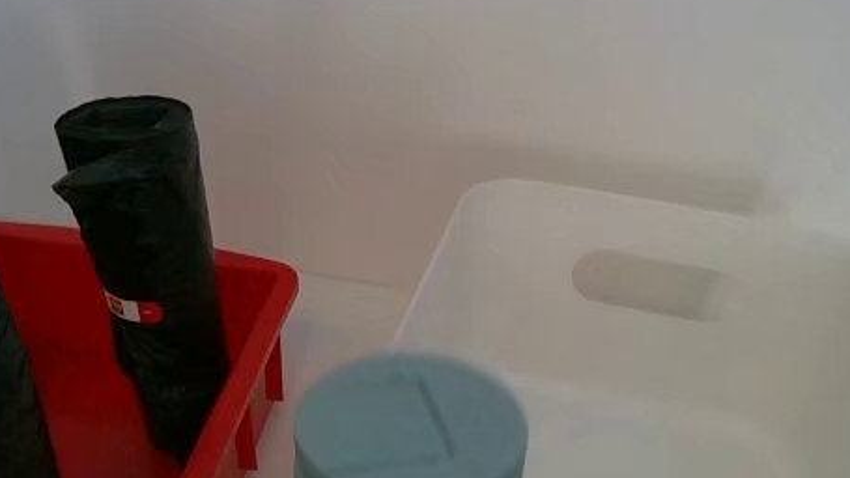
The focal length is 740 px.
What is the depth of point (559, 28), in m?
0.36
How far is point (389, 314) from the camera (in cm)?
44.9
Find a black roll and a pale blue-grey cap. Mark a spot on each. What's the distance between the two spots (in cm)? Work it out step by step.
Black roll: pixel (129, 187), depth ≈ 25.4 cm
Pale blue-grey cap: pixel (408, 439), depth ≈ 13.3 cm
Offset in the image plane ≈ 11.4 cm
Depth offset = 25.4 - 13.3 = 12.1 cm
Distance = sqrt(offset in the image plane^2 + depth offset^2) = sqrt(11.4^2 + 12.1^2) = 16.6 cm
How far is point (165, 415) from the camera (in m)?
0.32
